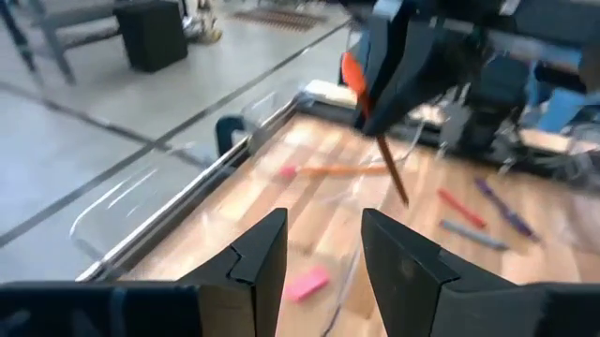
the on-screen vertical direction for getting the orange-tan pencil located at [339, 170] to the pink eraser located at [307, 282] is down
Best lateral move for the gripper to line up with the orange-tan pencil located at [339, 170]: right.
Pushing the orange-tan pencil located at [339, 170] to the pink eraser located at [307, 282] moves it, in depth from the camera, closer
